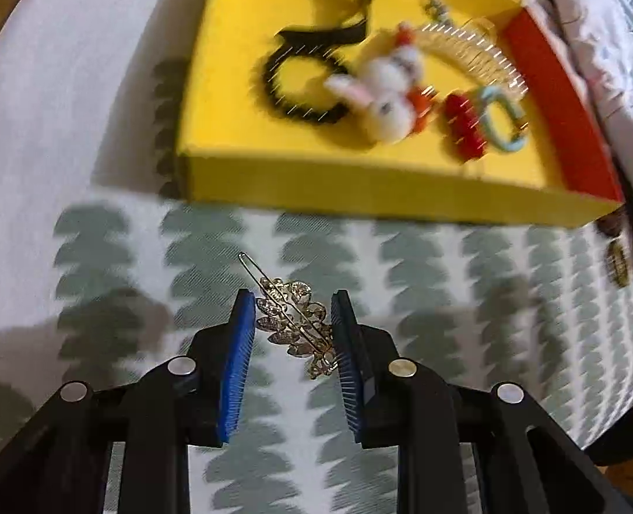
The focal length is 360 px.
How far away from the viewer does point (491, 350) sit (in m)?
0.23

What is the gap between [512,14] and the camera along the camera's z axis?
0.30 metres

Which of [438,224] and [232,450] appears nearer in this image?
[232,450]

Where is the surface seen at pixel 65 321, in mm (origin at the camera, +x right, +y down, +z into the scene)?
(-124, 37, 147)

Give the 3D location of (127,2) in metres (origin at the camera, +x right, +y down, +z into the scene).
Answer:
(-0.136, -0.182, 0.185)

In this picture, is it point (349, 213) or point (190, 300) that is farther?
point (349, 213)

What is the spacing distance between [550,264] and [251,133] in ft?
0.83

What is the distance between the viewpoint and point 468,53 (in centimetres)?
25.0

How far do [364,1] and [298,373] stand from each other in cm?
26.2

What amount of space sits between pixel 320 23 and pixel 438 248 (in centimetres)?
19.0

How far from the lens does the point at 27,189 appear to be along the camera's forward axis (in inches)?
6.00

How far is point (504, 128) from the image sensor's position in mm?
263

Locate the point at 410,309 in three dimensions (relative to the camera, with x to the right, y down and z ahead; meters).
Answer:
(0.059, 0.034, 0.219)

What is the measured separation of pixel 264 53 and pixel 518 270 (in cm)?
24.3

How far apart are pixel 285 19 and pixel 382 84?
0.10 m

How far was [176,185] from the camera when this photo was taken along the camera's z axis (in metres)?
0.18

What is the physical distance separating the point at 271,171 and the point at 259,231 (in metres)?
0.05

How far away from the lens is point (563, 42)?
0.39 metres

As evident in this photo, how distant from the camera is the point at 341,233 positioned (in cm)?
21.4

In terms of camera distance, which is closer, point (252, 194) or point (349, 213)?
point (252, 194)

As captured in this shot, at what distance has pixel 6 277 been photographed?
0.463 ft
